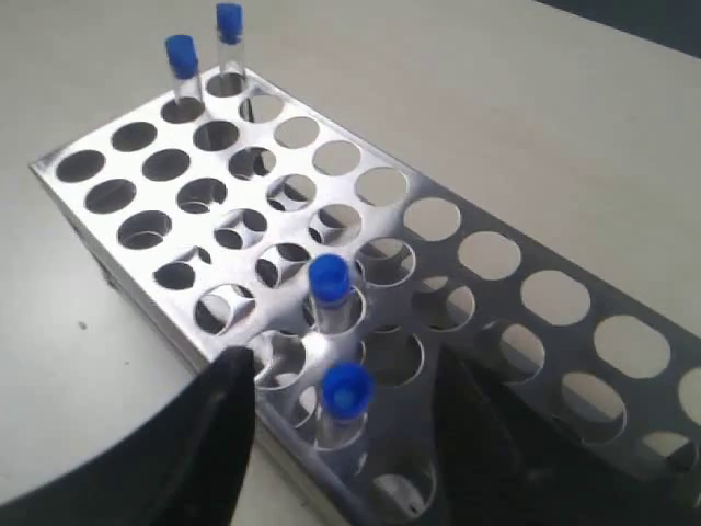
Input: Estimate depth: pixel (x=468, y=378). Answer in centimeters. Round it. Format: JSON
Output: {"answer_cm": 10}
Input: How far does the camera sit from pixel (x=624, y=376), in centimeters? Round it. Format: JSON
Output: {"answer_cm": 16}
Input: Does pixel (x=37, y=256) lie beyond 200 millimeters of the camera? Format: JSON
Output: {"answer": true}
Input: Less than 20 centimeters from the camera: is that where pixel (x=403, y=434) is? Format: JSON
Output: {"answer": true}
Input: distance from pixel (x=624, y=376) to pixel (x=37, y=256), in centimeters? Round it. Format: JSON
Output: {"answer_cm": 30}
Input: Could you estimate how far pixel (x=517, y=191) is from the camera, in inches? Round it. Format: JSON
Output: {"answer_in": 13}
